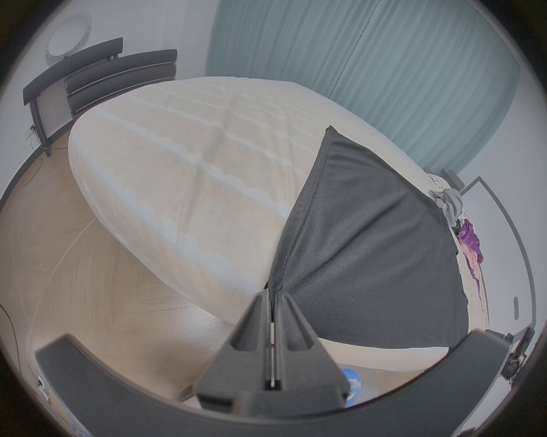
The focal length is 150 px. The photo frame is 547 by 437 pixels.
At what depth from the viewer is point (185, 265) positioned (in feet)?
0.35

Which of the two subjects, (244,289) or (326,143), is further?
(326,143)

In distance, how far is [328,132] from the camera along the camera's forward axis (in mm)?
316

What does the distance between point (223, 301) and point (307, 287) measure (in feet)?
0.23

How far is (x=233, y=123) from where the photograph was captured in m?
0.21

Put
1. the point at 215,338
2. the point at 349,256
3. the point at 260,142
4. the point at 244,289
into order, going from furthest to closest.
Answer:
1. the point at 215,338
2. the point at 260,142
3. the point at 349,256
4. the point at 244,289

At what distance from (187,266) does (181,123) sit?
8.10 inches

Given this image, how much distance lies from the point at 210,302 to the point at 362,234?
0.18 m

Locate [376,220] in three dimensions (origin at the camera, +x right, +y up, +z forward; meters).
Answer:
(0.149, -0.002, 0.186)

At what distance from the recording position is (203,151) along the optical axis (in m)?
0.16

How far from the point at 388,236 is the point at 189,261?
0.787ft

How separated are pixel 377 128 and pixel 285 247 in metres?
1.76

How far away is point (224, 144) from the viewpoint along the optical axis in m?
0.17

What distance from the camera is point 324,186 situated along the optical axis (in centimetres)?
19.2

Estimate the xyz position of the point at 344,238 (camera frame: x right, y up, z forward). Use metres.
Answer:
(0.074, -0.020, 0.145)

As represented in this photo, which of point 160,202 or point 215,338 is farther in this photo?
point 215,338

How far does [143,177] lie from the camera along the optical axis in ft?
0.39

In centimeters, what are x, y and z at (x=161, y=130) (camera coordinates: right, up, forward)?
(-15.4, 12.2, 15.7)

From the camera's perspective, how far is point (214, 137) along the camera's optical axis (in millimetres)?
177

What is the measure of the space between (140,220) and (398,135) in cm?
192.7

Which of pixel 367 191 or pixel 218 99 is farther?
pixel 218 99

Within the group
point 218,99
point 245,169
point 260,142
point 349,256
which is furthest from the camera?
point 218,99

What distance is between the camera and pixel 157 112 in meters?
0.18
